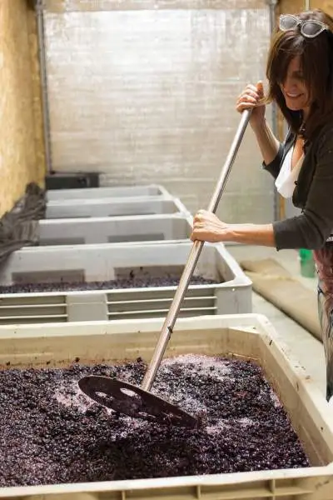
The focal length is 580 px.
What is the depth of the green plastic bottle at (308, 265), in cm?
421.9
